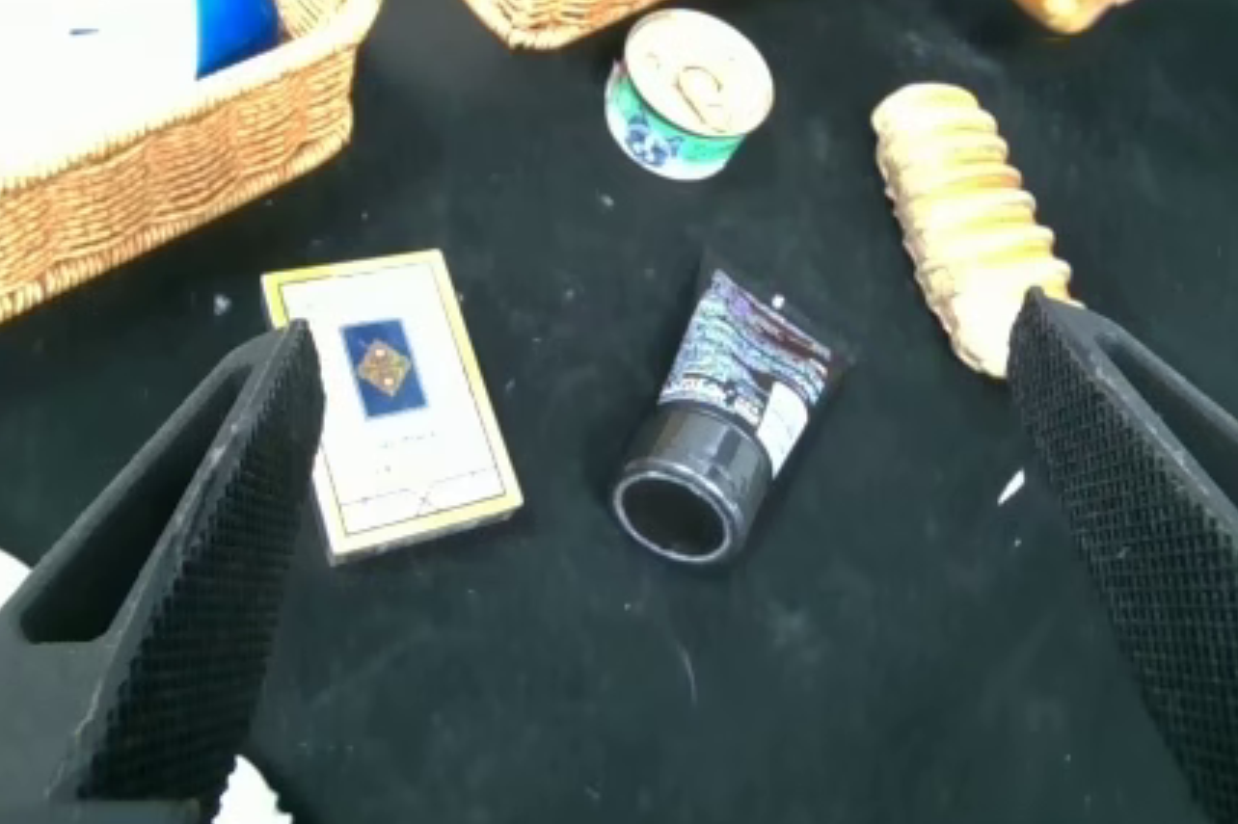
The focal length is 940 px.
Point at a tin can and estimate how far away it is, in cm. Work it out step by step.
Location: (686, 82)
Endpoints: (650, 169), (722, 24)
Apparent size = sqrt((722 - 650)^2 + (169 - 24)^2) = 162 px
Physical size ≈ 6.7 cm
Depth = focal length * physical size / apparent size = 940 * 6.7 / 162 = 38.9 cm
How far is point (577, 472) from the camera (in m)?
0.33
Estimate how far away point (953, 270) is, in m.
0.39
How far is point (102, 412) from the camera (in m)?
0.29
